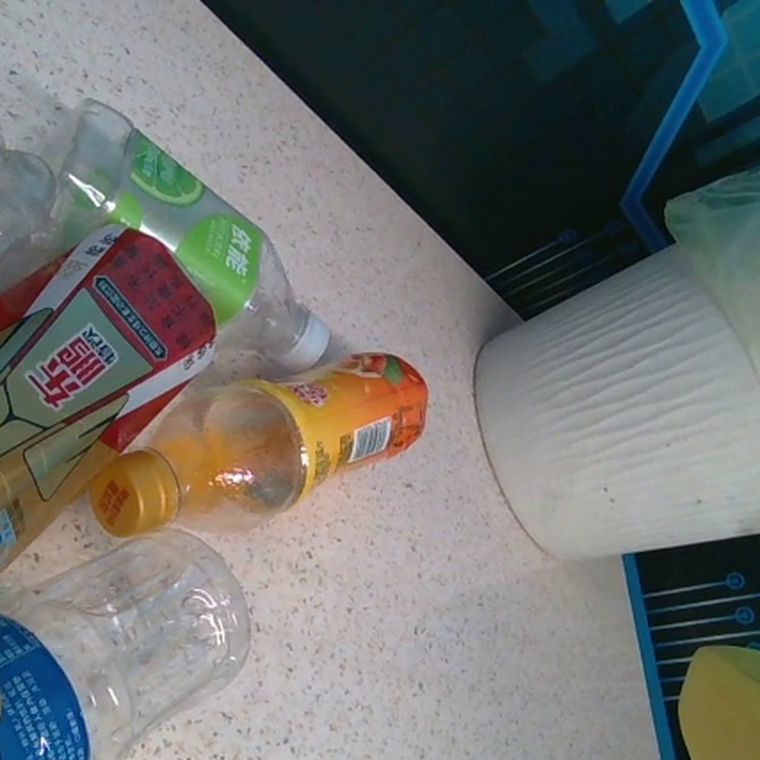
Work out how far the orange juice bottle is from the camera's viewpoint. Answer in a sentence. The distance between the lens and the orange juice bottle is 277 mm.
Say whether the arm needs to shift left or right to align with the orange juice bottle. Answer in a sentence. In the photo, the orange juice bottle is found to the left of the gripper.
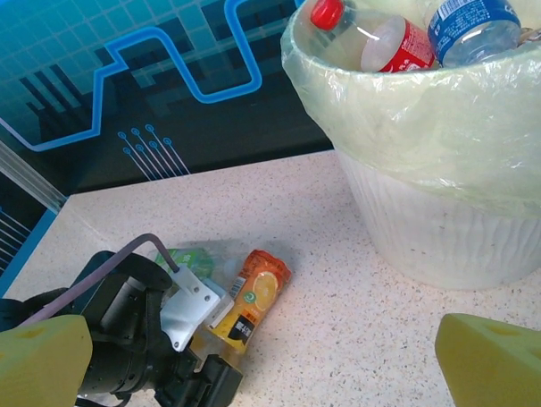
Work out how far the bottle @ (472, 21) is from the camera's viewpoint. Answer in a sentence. The distance between the lens and the bottle @ (472, 21) is 284 mm.
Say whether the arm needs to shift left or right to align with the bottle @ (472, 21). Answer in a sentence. In the photo, the bottle @ (472, 21) is found to the right of the gripper.
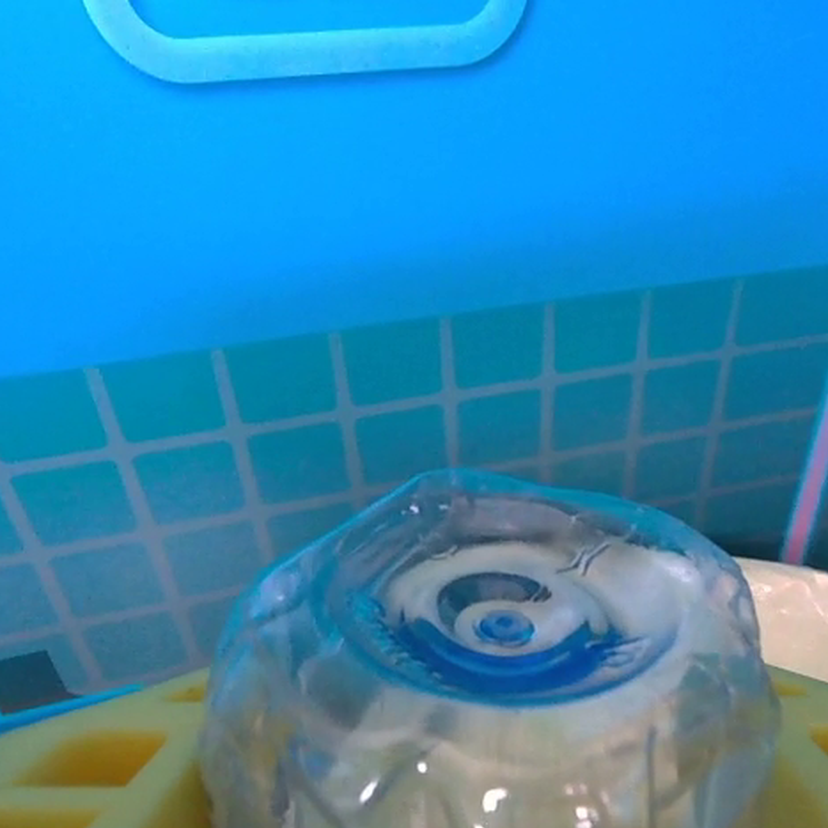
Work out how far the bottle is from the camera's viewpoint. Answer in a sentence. The distance between the lens and the bottle is 57 mm.
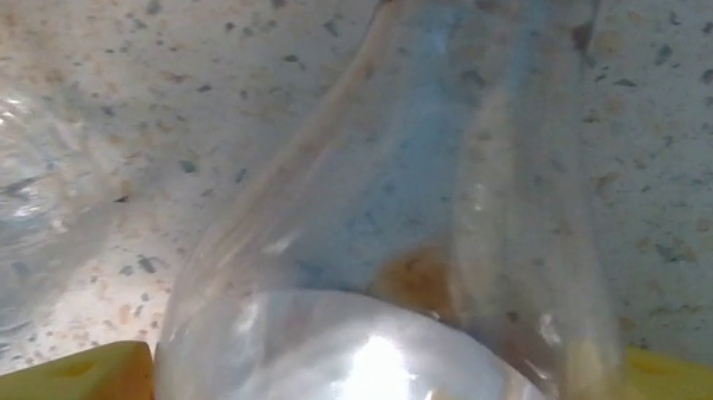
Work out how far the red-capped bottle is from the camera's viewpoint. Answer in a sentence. The distance between the lens and the red-capped bottle is 69 mm.
